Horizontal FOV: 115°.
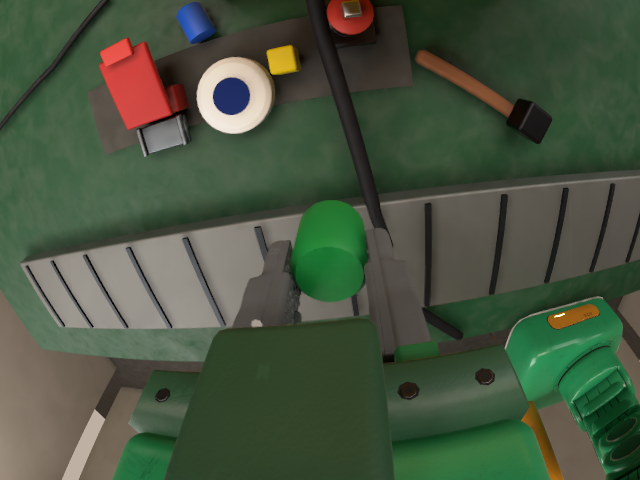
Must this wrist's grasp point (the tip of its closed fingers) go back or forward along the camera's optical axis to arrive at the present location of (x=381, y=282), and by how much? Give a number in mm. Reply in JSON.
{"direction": "back", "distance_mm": 45}

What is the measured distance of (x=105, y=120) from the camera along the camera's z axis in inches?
16.91

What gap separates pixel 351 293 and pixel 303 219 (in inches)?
1.80

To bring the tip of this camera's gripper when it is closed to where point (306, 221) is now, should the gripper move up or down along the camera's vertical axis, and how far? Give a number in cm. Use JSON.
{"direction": "up", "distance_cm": 1.8}

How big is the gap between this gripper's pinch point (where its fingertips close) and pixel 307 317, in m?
0.438

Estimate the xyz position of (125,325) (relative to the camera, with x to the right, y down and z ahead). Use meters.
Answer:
(-0.444, 0.195, 0.614)

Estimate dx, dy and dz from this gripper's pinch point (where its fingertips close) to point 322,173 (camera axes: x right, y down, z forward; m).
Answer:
(-0.002, -0.110, 0.319)

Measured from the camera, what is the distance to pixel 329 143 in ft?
1.488

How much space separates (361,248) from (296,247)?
2.8 cm

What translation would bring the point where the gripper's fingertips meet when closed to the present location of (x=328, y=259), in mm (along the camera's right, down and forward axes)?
(-2, -1, -25)

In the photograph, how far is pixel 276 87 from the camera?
16.16 inches

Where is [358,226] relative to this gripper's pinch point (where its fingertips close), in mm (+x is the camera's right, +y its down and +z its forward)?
(13, -16, -6)

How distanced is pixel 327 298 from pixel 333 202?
5.0 cm

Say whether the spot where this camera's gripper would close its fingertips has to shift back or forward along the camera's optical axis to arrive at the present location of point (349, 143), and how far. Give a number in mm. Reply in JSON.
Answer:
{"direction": "forward", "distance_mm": 245}

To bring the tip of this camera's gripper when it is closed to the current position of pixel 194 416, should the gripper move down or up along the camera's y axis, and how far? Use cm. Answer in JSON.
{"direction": "down", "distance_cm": 1.8}

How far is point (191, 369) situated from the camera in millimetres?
1930

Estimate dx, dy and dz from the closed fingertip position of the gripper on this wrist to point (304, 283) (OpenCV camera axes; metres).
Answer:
(-0.013, 0.010, -0.017)

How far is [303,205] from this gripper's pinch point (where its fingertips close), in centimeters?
34.6

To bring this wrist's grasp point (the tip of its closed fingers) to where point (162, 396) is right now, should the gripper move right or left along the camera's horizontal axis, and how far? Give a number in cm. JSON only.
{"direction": "left", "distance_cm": 4.6}

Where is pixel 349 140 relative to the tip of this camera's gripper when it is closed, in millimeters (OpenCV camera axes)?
(33, -139, 242)
